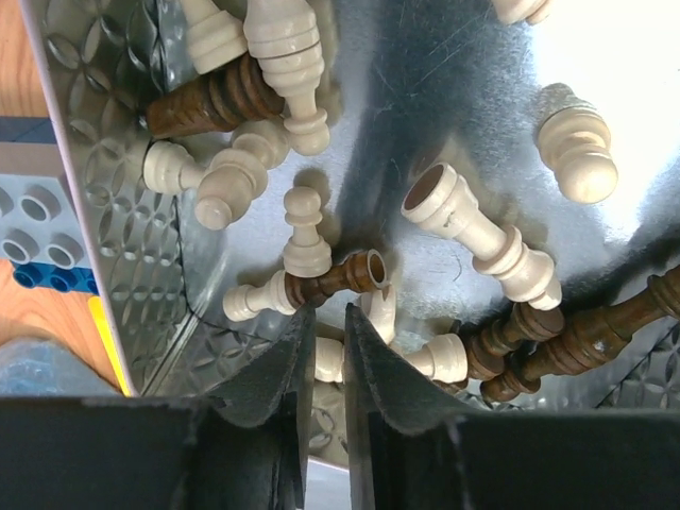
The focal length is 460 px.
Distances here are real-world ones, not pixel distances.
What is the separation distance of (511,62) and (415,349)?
10.7cm

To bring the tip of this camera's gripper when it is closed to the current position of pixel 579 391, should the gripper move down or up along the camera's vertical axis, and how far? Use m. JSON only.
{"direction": "down", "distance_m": 0.034}

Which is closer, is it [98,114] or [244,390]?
[244,390]

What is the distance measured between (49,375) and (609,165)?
25.8 cm

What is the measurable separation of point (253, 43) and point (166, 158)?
45mm

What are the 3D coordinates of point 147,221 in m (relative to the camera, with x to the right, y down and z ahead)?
(-0.059, -0.010, 0.141)

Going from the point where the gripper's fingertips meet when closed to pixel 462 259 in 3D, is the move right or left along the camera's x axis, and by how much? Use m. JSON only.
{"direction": "right", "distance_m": 0.043}

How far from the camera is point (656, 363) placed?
0.152 meters

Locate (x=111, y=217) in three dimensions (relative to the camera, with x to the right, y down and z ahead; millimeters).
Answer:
(-60, -10, 120)

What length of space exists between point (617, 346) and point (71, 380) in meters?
0.249

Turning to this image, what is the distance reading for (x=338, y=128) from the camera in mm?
131

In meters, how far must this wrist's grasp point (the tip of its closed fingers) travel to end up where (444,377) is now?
0.047

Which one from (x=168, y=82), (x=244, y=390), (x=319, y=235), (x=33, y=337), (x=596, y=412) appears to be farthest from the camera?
(x=33, y=337)

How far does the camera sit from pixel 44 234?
0.132 metres

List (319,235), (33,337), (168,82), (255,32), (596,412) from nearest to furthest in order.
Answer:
(596,412), (255,32), (168,82), (319,235), (33,337)

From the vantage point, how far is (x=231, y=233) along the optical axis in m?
0.164

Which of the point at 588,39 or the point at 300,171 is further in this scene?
the point at 300,171

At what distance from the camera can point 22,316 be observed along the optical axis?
235 mm

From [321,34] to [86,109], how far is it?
0.191ft

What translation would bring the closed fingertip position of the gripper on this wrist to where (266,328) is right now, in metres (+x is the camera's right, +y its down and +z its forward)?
(-0.028, 0.012, 0.042)

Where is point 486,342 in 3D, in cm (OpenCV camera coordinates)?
(5.0, 3.0, 15.9)

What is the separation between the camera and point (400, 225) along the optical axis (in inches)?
5.80

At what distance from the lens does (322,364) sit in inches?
6.89

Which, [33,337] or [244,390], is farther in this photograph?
[33,337]

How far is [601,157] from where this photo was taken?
9.6cm

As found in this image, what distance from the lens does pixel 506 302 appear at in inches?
6.19

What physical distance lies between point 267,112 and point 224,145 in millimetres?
27
